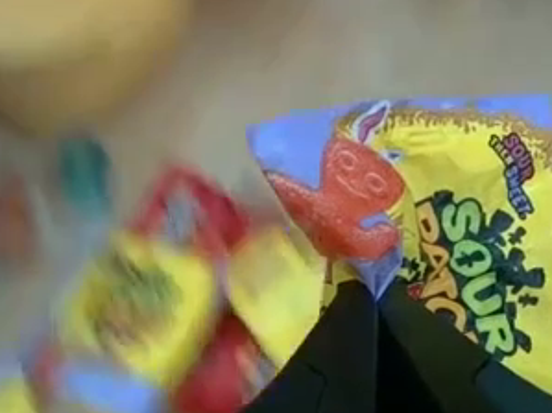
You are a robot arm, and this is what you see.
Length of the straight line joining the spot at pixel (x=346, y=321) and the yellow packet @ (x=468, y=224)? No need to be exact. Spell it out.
Four centimetres.
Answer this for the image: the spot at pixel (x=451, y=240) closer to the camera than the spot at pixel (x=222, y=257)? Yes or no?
Yes.
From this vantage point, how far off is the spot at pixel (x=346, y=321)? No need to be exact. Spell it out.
Nine centimetres.
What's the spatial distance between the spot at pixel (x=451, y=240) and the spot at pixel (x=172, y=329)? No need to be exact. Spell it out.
Sixteen centimetres.
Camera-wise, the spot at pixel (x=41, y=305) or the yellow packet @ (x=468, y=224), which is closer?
The yellow packet @ (x=468, y=224).
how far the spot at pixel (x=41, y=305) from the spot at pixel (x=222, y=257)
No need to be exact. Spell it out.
Eight centimetres.
